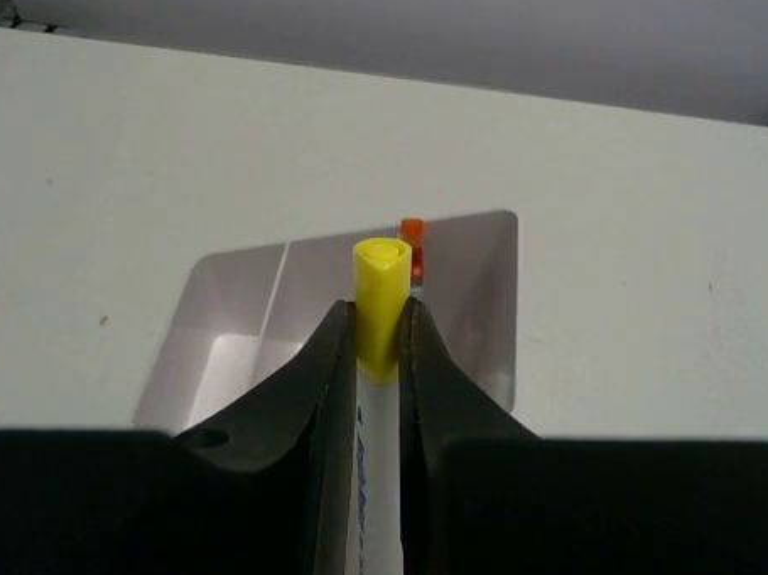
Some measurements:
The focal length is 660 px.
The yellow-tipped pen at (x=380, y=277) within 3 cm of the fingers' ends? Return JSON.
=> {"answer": true}
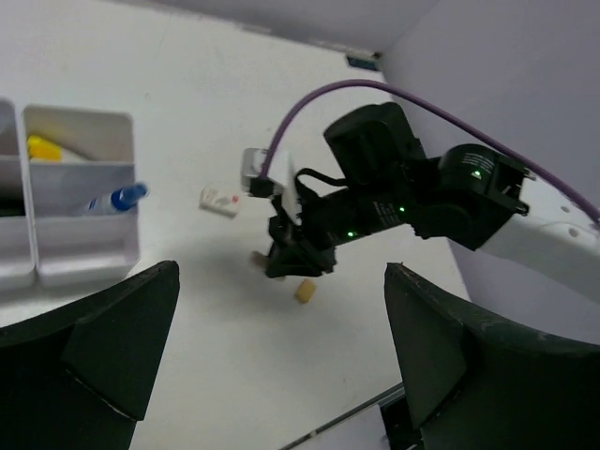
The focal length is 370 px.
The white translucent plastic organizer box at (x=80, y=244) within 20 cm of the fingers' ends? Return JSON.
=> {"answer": false}
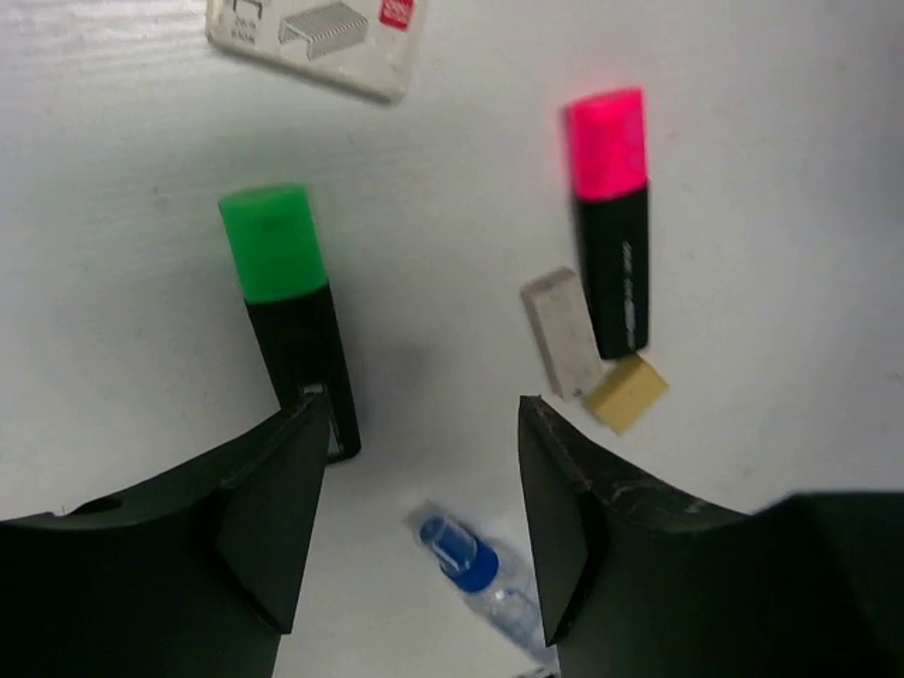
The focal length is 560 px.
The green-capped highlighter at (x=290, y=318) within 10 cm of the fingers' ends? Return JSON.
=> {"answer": true}
